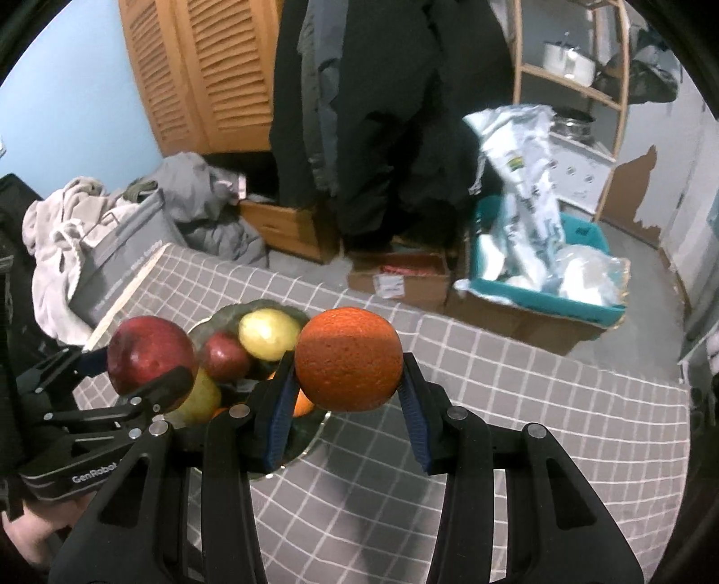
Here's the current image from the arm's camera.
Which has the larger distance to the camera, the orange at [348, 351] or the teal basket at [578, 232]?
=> The teal basket is further away.
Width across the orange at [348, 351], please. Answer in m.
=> Just about 0.04 m.
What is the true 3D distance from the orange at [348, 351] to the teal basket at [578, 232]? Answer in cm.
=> 72 cm or so.
